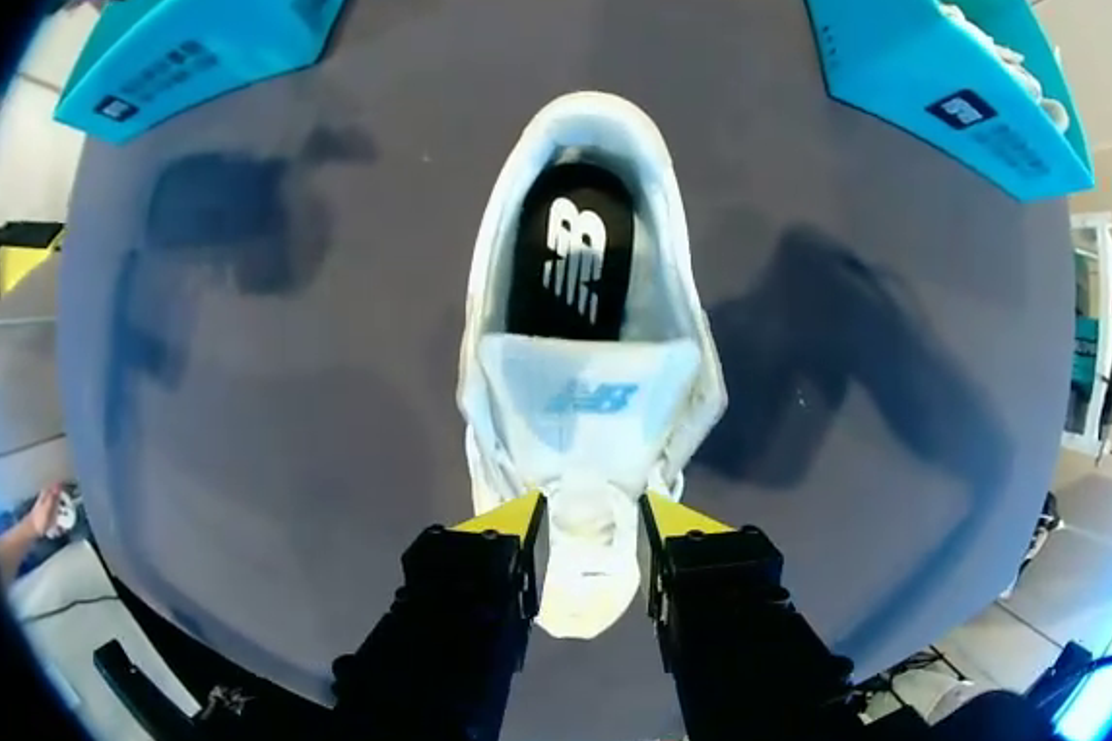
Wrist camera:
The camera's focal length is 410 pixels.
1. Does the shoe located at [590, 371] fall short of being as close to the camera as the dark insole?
no
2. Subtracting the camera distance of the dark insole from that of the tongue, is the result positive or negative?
negative
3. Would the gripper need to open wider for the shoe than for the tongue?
yes
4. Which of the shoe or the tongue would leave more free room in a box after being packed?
the tongue
